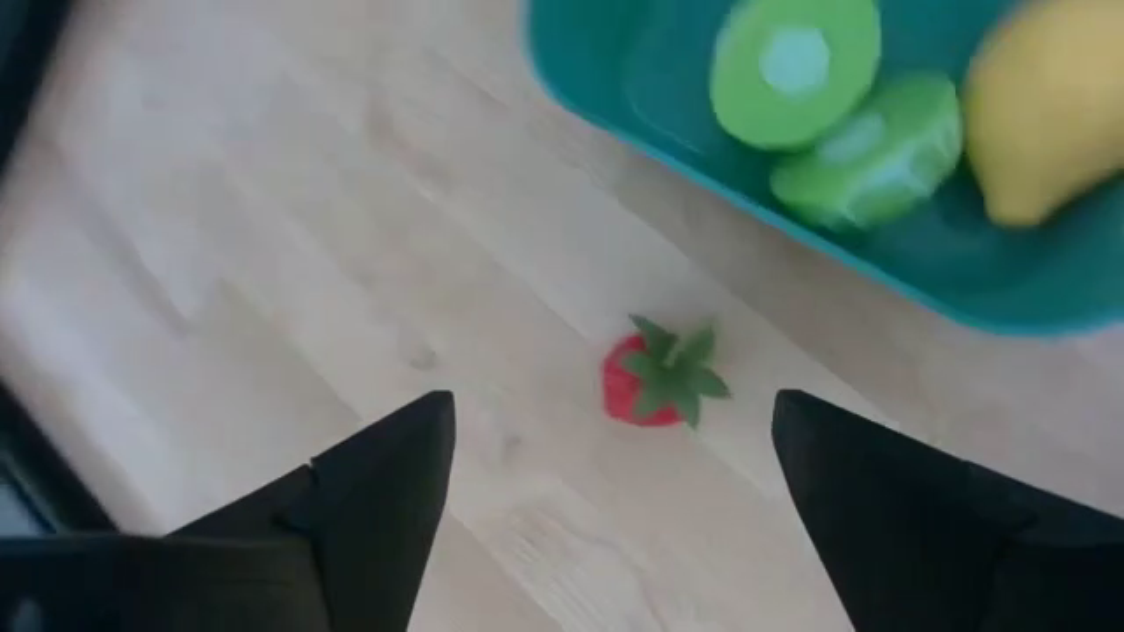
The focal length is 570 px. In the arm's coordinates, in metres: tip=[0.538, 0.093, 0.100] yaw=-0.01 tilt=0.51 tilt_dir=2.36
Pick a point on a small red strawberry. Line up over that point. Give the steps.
Small red strawberry: pixel (657, 376)
Spot straight below the gripper: (684, 385)
Error right in the picture ≈ -0.007 m
Error up in the picture ≈ 0.002 m
Picture right, in the arm's axes = (cos(yaw), sin(yaw)) = (cos(-0.01), sin(-0.01)) = (1.000, -0.010)
Picture up, in the arm's axes = (-sin(yaw), cos(yaw)) = (0.010, 1.000)
Move = error right * picture right + error up * picture up = -0.007 * (1.000, -0.010) + 0.002 * (0.010, 1.000) = (-0.007, 0.002) m
Target = tip + move = (0.538, 0.093) + (-0.007, 0.002) = (0.531, 0.095) m
Length of the move = sqrt((-0.007)^2 + 0.002^2) = 0.007 m
Lined up to begin with (within 0.02 m)? 0.007 < 0.02, so yes
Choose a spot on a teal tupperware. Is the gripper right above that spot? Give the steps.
Teal tupperware: pixel (1028, 281)
Spot straight below the gripper: (684, 385)
Error right in the picture ≈ 0.090 m
Error up in the picture ≈ 0.030 m
Picture right, in the arm's axes = (cos(yaw), sin(yaw)) = (cos(-0.01), sin(-0.01)) = (1.000, -0.010)
Picture up, in the arm's axes = (-sin(yaw), cos(yaw)) = (0.010, 1.000)
Move = error right * picture right + error up * picture up = 0.090 * (1.000, -0.010) + 0.030 * (0.010, 1.000) = (0.090, 0.029) m
Target = tip + move = (0.538, 0.093) + (0.090, 0.029) = (0.628, 0.122) m
Length of the move = sqrt(0.090^2 + 0.029^2) = 0.095 m
Lined up (within 0.02 m)? 0.095 >= 0.02, so no
